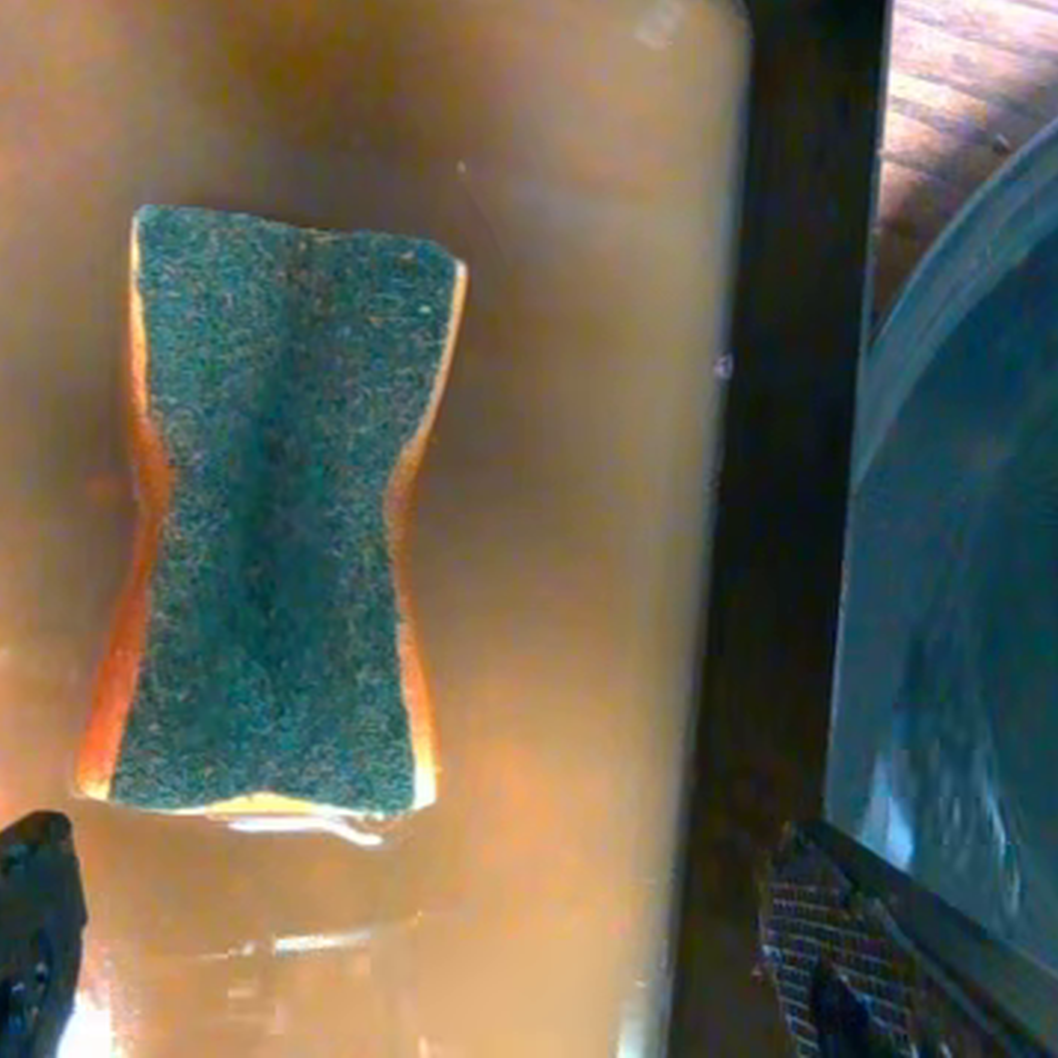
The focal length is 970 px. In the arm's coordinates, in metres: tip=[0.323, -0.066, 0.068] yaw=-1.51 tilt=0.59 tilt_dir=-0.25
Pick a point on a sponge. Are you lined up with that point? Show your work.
Sponge: at (262, 697)
Going straight down, the gripper lands at: (354, 790)
Gap right in the image ≈ -0.013 m
Gap up in the image ≈ 0.013 m
Image right, in the arm's axes = (cos(yaw), sin(yaw)) = (cos(-1.51), sin(-1.51)) = (0.061, -0.998)
Image up, in the arm's axes = (-sin(yaw), cos(yaw)) = (0.998, 0.061)
Move = gap right × image right + gap up × image up = -0.013 × (0.061, -0.998) + 0.013 × (0.998, 0.061) = (0.012, 0.014) m
Target = tip + move = (0.323, -0.066) + (0.012, 0.014) = (0.335, -0.052) m
Length of the move = √(0.012² + 0.014²) = 0.018 m
Lined up (within 0.02 m)? 0.018 < 0.02, so yes
